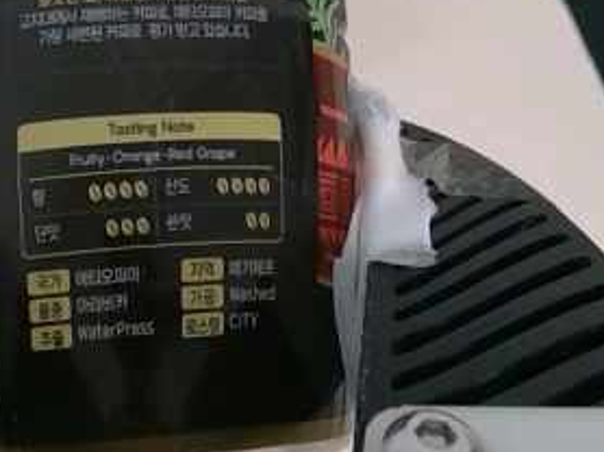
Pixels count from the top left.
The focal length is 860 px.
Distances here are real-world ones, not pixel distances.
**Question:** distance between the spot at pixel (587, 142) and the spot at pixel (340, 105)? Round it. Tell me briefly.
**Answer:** Around 21 cm, point to point.

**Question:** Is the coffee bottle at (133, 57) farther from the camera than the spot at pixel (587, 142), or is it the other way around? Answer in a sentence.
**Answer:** It's the spot at pixel (587, 142).

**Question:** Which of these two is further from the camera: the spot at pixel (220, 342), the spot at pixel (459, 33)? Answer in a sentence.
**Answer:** I'd go with the spot at pixel (459, 33).

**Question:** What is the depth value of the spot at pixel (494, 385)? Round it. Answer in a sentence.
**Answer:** Its depth is about 8 cm.

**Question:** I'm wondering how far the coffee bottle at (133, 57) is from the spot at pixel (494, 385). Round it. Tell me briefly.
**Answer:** Roughly 5 cm in a straight line.

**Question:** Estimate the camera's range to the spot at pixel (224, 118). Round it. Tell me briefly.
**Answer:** Around 10 cm.

